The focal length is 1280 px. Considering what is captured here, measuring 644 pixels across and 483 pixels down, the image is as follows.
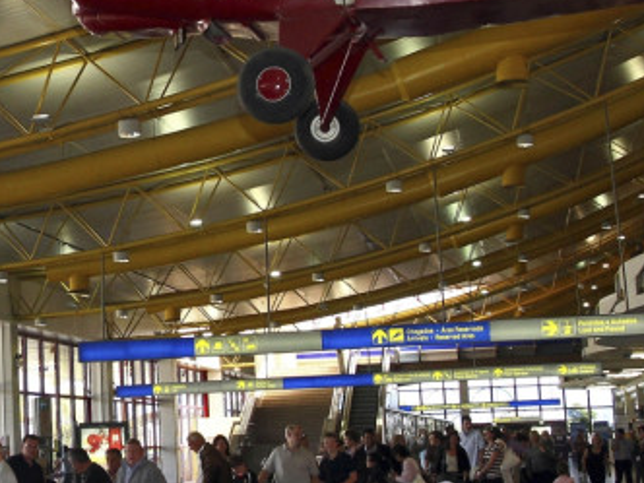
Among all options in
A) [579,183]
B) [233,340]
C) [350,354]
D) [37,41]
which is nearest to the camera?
[37,41]

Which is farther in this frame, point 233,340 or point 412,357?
point 412,357

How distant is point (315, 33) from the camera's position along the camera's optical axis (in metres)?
6.30

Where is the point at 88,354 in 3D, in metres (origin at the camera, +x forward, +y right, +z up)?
(23.63, -4.38, -2.11)

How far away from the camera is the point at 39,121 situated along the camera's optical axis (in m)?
17.1

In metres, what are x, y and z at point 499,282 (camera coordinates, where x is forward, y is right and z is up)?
(45.29, 6.09, -1.43)

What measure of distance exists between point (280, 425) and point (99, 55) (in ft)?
87.3

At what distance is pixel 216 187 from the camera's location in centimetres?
2401

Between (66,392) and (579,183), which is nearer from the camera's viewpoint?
(579,183)

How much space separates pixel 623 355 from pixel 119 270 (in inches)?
786

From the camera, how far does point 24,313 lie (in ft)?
106

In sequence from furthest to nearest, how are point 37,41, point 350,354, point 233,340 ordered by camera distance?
point 350,354
point 233,340
point 37,41

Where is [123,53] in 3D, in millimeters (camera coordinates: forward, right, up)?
(17078, -2672, 2538)

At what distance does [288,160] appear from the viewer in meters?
24.9

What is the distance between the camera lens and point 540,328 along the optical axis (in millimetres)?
22319

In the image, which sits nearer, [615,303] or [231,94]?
[231,94]

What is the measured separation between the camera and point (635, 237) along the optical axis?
44.4m

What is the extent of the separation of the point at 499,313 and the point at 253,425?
15.2 m

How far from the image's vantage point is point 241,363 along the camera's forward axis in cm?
4908

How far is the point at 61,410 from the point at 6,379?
5.04 m

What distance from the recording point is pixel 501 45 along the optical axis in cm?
1652

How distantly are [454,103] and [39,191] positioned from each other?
23.6 feet

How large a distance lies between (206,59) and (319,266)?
14234mm
